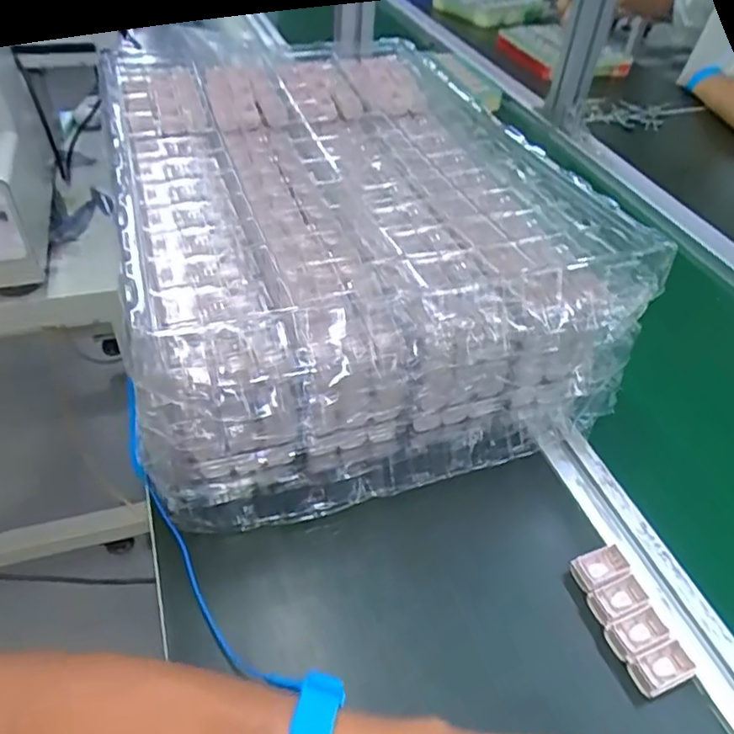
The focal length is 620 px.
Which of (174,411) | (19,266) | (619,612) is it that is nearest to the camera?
(174,411)

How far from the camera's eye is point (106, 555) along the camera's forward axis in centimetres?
111.4

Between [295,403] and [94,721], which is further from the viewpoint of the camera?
[295,403]

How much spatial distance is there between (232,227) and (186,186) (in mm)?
103

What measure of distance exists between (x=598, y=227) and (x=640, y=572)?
24.8 cm

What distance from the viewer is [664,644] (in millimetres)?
373

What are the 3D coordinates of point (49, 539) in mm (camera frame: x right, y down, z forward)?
(-559, 304, 1083)

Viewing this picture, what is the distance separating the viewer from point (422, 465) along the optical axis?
457 mm

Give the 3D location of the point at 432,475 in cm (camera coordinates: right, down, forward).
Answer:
(4.9, 8.1, 46.1)

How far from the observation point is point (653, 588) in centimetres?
40.4

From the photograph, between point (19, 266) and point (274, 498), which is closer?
point (274, 498)

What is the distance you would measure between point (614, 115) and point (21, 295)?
904mm

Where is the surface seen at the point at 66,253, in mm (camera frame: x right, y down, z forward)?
(-385, -145, 789)

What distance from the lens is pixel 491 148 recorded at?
0.563m

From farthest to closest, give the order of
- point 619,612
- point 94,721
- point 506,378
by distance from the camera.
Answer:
point 506,378
point 619,612
point 94,721

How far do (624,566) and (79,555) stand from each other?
3.289 feet

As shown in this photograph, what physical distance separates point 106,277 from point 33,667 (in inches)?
20.51

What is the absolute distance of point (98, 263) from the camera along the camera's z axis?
0.754 m

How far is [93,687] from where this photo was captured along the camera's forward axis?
289mm

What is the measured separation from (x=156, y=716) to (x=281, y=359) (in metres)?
0.191

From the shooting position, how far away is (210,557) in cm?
42.7

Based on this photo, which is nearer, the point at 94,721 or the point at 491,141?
the point at 94,721

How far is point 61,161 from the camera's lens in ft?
3.051
